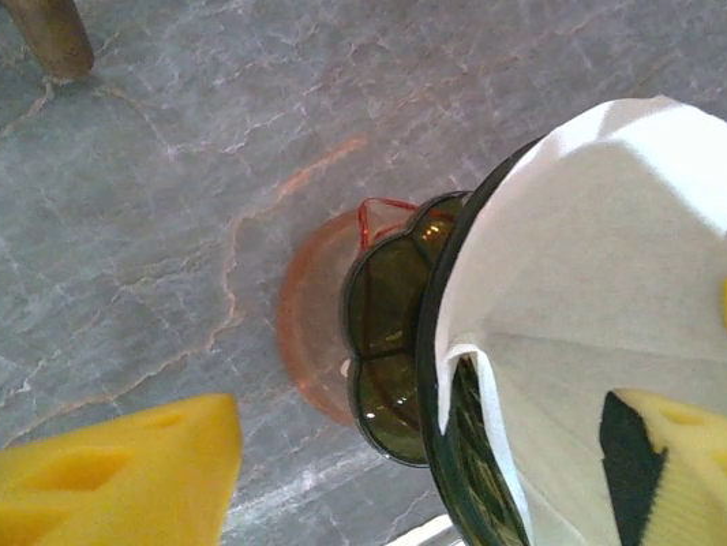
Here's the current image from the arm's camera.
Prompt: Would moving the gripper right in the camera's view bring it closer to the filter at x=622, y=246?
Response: yes

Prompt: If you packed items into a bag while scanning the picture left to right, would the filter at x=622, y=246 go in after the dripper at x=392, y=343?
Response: yes

